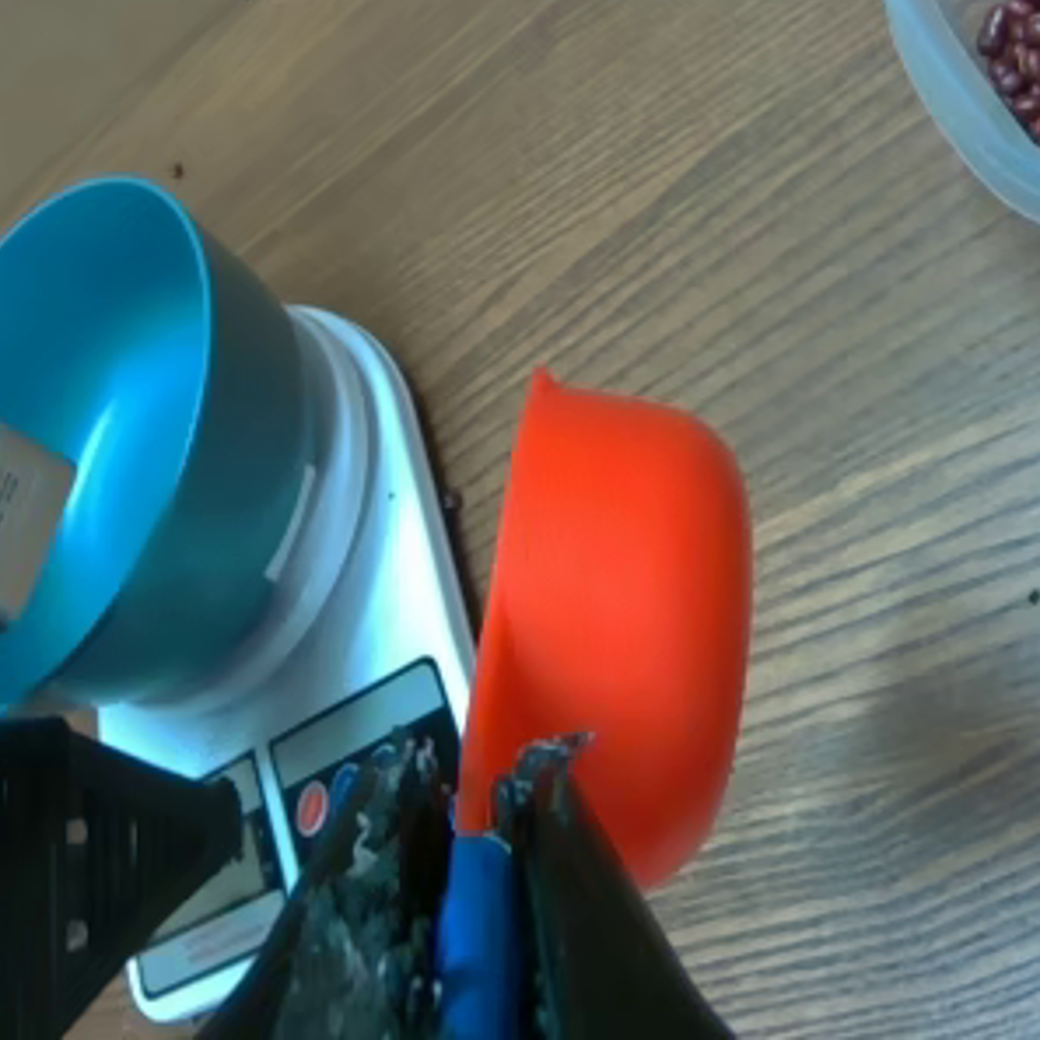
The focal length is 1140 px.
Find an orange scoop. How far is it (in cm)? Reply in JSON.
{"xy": [618, 632], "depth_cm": 12.0}
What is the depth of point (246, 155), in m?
0.503
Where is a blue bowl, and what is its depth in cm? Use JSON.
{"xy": [110, 341], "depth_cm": 40.5}
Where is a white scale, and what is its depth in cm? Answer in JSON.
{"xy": [351, 670], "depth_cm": 33.8}
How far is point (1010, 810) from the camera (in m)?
0.245
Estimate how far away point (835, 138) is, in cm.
32.8
